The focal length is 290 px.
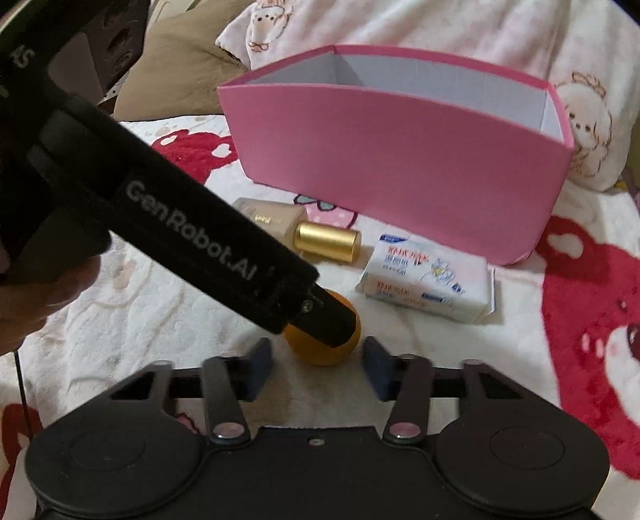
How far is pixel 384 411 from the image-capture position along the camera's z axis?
5.49 inches

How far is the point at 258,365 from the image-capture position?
10.9 centimetres

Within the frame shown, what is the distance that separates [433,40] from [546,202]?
0.296 meters

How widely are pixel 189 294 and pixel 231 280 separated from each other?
0.160 metres

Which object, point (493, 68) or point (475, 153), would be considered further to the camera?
point (493, 68)

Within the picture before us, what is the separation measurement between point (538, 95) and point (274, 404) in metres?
0.381

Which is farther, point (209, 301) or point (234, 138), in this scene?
point (234, 138)

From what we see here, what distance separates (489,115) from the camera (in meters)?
0.123

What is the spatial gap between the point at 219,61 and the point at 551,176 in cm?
56.2

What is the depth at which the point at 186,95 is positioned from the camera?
0.475 meters

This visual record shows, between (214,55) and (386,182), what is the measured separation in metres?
0.487

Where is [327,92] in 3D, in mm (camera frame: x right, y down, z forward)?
(7, -124, 171)

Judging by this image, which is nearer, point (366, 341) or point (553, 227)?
point (366, 341)

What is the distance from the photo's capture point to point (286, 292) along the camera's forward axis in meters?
0.075

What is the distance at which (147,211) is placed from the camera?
5.3 centimetres

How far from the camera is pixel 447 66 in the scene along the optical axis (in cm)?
25.7

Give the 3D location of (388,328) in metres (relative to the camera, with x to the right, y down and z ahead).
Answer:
(0.043, 0.030, 0.173)

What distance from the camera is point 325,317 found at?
0.118 metres

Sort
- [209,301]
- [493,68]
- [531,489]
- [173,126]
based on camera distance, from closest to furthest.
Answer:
[531,489] < [209,301] < [493,68] < [173,126]

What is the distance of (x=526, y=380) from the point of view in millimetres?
134

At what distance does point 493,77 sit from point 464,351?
0.298 metres

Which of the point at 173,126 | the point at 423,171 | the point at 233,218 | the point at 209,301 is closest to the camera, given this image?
the point at 233,218

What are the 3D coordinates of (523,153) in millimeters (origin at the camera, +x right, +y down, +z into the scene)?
(114, -69, 124)
